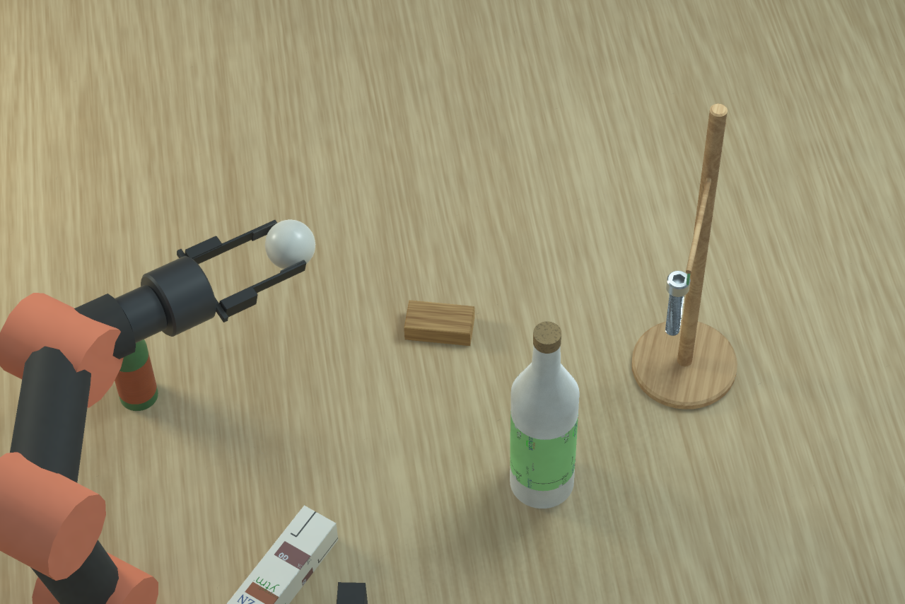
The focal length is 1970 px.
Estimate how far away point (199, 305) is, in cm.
213.4
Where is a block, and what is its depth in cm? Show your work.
Location: (439, 322)
Opposite edges: (405, 319), (473, 326)
Size in the image = √((473 - 405)² + (326 - 319)²) = 68 px
Actual size ≈ 8.4 cm
Distance from the camera = focal length · actual size / size in the image = 1970 · 8.4 / 68 = 243.4 cm
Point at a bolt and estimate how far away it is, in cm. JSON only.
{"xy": [675, 300], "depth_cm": 210.5}
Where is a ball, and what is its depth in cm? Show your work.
Location: (289, 243)
Opposite edges: (265, 248), (314, 238)
Size in the image = √((314 - 265)² + (248 - 238)²) = 50 px
Actual size ≈ 5.6 cm
Distance from the camera = focal length · actual size / size in the image = 1970 · 5.6 / 50 = 220.6 cm
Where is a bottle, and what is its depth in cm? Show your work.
Location: (544, 424)
Opposite edges: (511, 413), (578, 416)
Size in the image = √((578 - 511)² + (416 - 413)²) = 67 px
Actual size ≈ 7.5 cm
Distance from the camera = focal length · actual size / size in the image = 1970 · 7.5 / 67 = 220.5 cm
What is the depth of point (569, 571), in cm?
226.4
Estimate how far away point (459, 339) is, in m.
2.444
